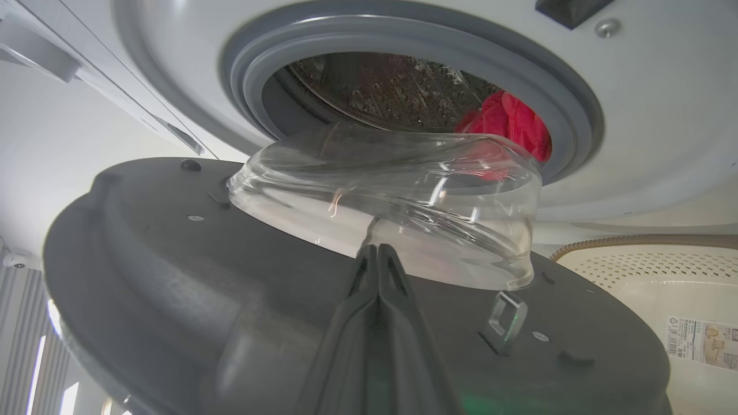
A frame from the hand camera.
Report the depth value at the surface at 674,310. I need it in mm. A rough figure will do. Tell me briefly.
Relative to the camera, the surface at 674,310 sits at a depth of 349 mm.

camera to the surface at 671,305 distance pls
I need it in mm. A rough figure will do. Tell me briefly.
From where the picture was taken, the surface at 671,305 is about 351 mm away.

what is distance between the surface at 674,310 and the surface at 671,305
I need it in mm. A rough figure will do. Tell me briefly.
Straight-line distance, the surface at 674,310 to the surface at 671,305: 8 mm.

